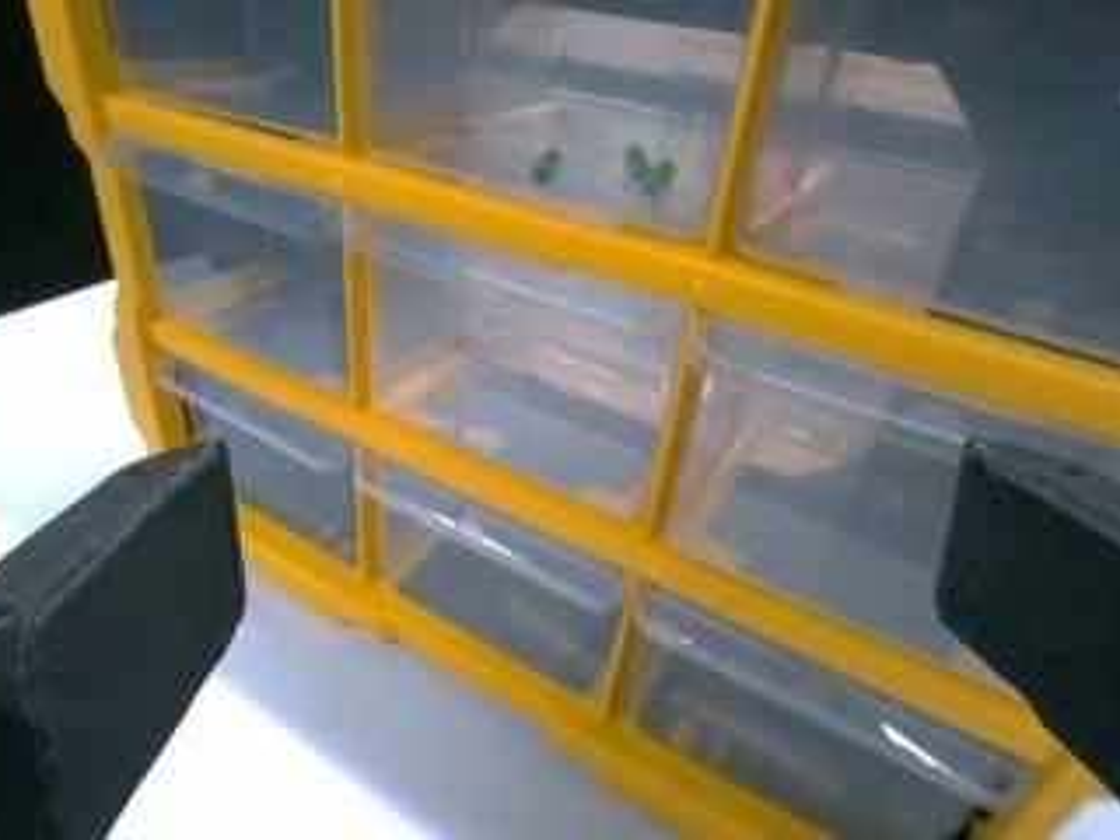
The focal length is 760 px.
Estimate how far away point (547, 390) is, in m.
0.239
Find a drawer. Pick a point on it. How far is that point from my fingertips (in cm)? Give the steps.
Where the fingertips would meet: at (583, 478), depth: about 11.2 cm
Drawer: at (523, 603), depth: about 29.5 cm
Forward = object depth - fingertip depth = 29.5 - 11.2 = 18.3 cm
Right of the fingertips: about -0.8 cm
Down from the fingertips: about 6.2 cm
Straight-line distance = sqrt(forward^2 + right^2 + down^2) = sqrt(18.3^2 + (-0.8)^2 + 6.2^2) = 19.3 cm
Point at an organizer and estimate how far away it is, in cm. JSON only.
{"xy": [603, 274], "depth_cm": 20.3}
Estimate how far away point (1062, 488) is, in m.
0.080
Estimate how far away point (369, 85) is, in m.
0.226
